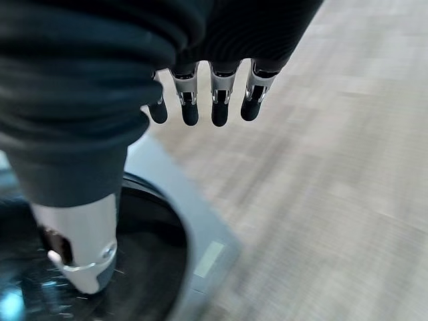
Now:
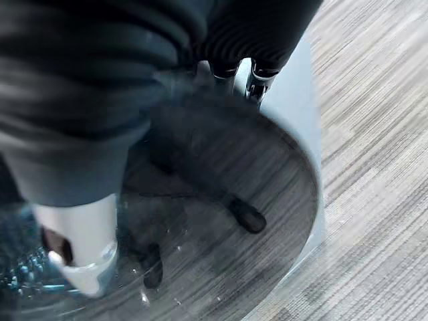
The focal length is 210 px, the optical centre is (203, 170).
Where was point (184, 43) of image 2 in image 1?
on the gripper
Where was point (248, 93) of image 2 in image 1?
on the gripper
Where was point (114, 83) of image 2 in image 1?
on the gripper
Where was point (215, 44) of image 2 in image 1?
on the gripper
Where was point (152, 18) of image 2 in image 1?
on the gripper
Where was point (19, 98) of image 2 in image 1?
on the gripper
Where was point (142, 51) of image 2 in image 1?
on the gripper
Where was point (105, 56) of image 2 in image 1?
on the gripper
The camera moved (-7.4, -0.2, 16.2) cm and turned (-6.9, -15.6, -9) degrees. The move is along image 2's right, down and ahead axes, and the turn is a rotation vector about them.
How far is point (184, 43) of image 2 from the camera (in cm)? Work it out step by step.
In image 1: it moves with the camera, so can't triangulate
Depth ≈ 6.5 cm
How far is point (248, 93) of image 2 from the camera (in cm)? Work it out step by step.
In image 1: it moves with the camera, so can't triangulate
Depth ≈ 14.2 cm
